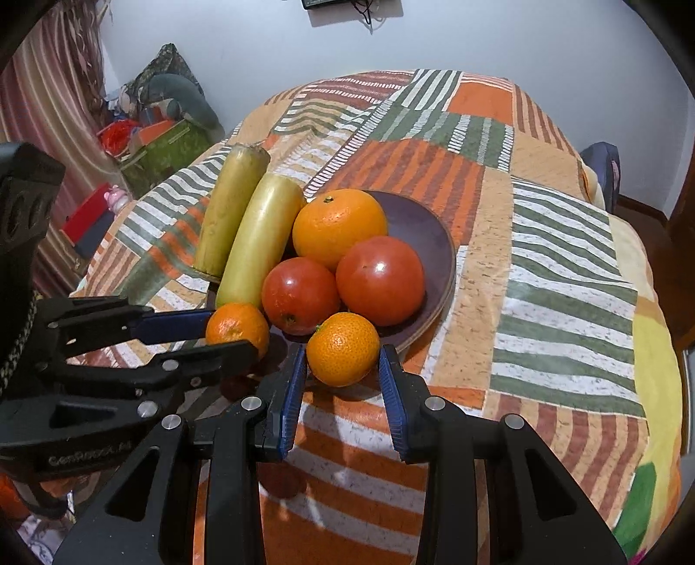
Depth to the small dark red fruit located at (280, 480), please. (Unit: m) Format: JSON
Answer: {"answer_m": 0.111}
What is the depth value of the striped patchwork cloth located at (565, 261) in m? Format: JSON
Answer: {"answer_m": 0.157}
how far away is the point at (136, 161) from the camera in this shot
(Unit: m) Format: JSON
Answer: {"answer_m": 1.050}
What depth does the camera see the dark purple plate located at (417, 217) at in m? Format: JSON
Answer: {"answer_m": 0.202}
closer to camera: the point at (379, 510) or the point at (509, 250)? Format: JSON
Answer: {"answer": "point at (379, 510)"}
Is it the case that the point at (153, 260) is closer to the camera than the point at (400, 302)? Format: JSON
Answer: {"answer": false}
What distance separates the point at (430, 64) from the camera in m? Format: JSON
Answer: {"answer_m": 0.821}
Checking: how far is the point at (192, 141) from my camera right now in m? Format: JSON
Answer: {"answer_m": 1.235}
